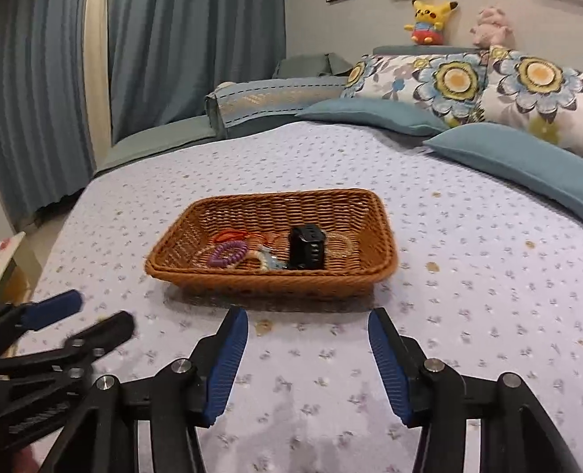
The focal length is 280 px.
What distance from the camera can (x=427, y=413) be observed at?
58 millimetres

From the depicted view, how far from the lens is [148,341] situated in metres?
0.260

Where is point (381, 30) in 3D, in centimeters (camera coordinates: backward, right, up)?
(-119.3, 49.5, 120.2)

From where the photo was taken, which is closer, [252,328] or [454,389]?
[454,389]

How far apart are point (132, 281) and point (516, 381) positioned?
42.0cm

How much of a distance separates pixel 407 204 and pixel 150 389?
0.525m

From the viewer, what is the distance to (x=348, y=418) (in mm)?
181

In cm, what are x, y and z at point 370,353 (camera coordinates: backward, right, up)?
(-23.4, 7.3, -11.0)

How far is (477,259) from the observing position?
1.114ft

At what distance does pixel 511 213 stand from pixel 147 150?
1.486m

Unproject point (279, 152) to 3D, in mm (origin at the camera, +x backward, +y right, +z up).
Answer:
(-814, -37, 256)

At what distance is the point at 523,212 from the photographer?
40.6 cm

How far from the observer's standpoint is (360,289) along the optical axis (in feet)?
0.890

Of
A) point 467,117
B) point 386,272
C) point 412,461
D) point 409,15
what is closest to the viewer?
point 412,461

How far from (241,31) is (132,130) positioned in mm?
1234

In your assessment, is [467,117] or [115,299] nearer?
[115,299]

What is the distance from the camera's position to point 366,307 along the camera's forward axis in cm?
28.6

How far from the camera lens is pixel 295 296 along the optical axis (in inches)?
11.74

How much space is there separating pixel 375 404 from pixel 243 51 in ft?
8.318

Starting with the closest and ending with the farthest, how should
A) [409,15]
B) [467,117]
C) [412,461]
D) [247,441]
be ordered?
1. [412,461]
2. [247,441]
3. [467,117]
4. [409,15]

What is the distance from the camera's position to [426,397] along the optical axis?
6.3cm

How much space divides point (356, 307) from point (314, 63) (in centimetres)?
187.8
